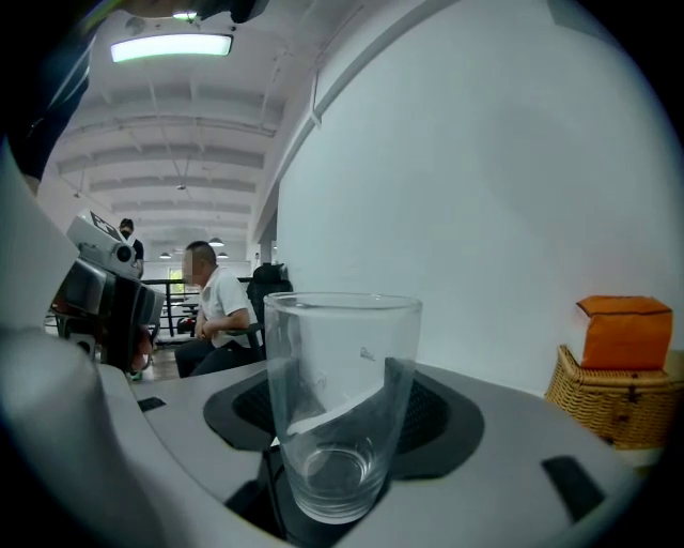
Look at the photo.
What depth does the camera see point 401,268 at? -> roughly 16.6 in
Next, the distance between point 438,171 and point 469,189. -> roughly 3.7 in
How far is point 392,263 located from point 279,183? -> roughly 72.2 in
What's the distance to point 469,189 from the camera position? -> roughly 10.4 in
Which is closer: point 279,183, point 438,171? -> point 438,171
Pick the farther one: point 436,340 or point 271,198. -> point 271,198
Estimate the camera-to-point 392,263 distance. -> roughly 17.6 in
